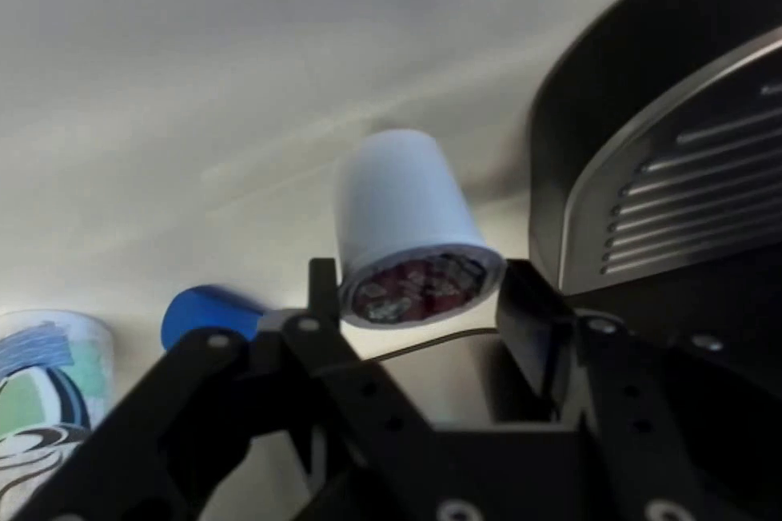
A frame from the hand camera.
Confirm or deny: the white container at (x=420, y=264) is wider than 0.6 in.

Yes

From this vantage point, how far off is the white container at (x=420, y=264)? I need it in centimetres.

Approximately 16.0 cm

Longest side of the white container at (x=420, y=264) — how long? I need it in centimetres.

Approximately 5.9 cm

